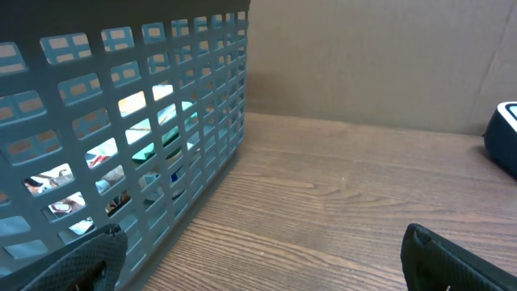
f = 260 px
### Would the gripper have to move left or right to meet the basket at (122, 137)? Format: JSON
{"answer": "left"}

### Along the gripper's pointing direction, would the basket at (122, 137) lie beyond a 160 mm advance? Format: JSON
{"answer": false}

